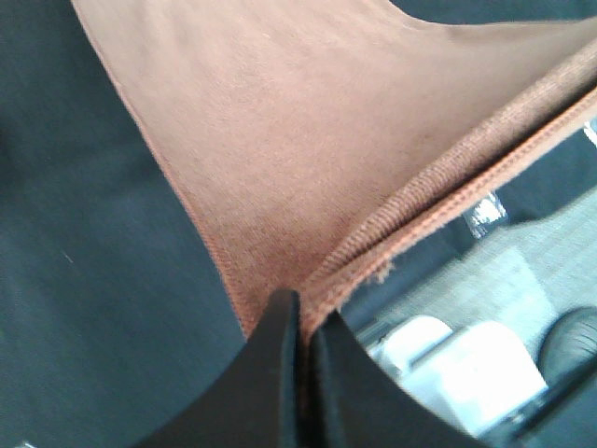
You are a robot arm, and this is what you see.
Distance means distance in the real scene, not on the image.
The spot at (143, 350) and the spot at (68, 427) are 72 mm apart.
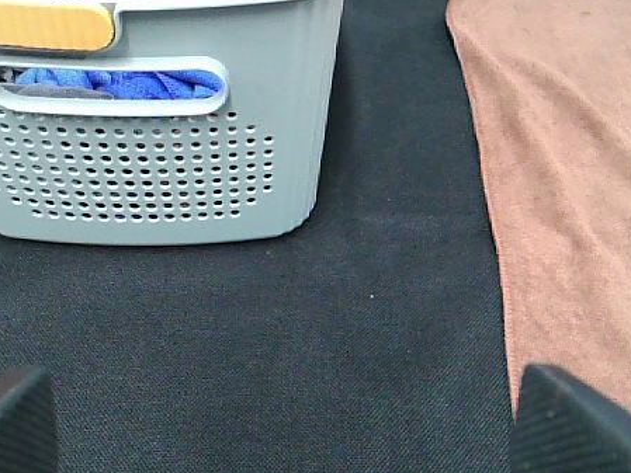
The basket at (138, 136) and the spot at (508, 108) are 310 mm apart.
